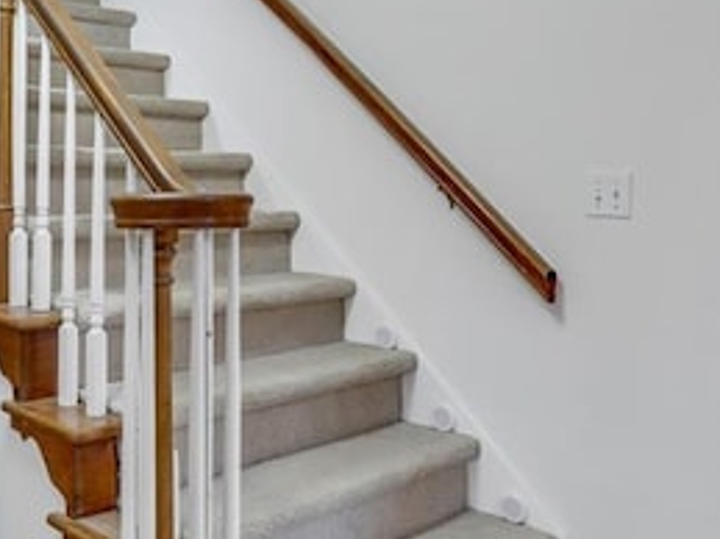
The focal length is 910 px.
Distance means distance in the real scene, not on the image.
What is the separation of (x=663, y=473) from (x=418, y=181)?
953mm

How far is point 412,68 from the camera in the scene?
264 centimetres

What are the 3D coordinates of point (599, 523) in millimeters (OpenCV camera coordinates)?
(556, 606, 2389)

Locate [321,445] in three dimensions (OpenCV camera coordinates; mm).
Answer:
(-114, 458, 2444)

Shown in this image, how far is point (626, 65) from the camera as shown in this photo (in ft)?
7.40

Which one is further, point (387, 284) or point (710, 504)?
point (387, 284)

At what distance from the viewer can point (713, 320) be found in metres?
2.19

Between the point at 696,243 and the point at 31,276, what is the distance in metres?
1.55

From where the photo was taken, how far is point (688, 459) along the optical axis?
7.37ft

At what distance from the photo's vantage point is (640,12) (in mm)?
2224

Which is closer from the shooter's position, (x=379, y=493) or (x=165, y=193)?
(x=165, y=193)

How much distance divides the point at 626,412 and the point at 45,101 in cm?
157

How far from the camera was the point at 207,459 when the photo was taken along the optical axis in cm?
149

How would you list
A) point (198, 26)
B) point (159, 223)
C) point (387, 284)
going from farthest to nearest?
point (198, 26)
point (387, 284)
point (159, 223)

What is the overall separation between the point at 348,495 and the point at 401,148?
101 centimetres

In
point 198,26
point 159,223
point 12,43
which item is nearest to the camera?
point 159,223

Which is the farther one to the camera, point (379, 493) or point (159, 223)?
point (379, 493)

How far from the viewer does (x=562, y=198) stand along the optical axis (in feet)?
7.81

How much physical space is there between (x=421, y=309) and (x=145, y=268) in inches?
51.2

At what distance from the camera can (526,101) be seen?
7.94 ft

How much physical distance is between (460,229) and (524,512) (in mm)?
747

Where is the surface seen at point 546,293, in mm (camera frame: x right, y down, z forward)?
(441, 51, 2362)

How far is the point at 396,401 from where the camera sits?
2698 millimetres
